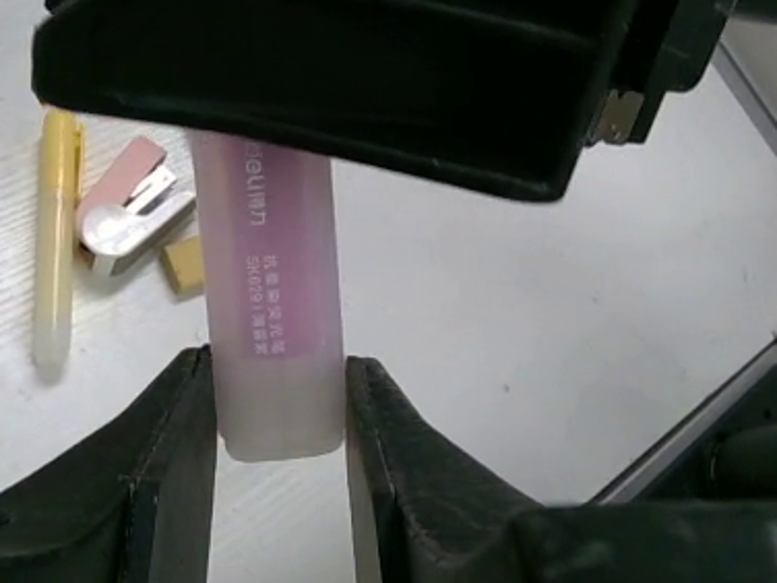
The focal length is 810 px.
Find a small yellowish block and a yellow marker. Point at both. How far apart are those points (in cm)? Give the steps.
Small yellowish block: pixel (180, 259), depth ≈ 37.7 cm
Yellow marker: pixel (60, 131), depth ≈ 36.7 cm
Gap across the image ≈ 7.8 cm
Depth gap = 37.7 - 36.7 = 1.0 cm
Total distance = √(gap across the image² + depth gap²) = √(7.8² + 1.0²) = 7.9 cm
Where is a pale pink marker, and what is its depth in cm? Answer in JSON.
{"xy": [263, 197], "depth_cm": 12.7}
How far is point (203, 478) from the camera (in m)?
0.125
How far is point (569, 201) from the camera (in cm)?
49.2
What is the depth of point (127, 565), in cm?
7.7
